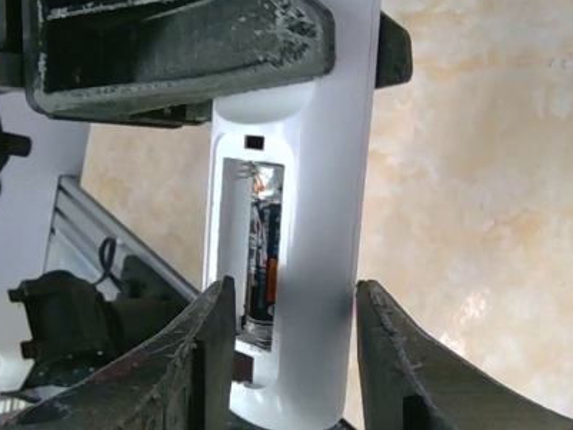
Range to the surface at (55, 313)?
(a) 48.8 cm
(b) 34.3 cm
a
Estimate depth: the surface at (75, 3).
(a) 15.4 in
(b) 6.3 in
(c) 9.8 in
b
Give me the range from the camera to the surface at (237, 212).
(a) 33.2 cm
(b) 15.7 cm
b
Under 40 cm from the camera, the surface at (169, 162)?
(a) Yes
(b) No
b
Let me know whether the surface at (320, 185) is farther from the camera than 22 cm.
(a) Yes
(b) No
b
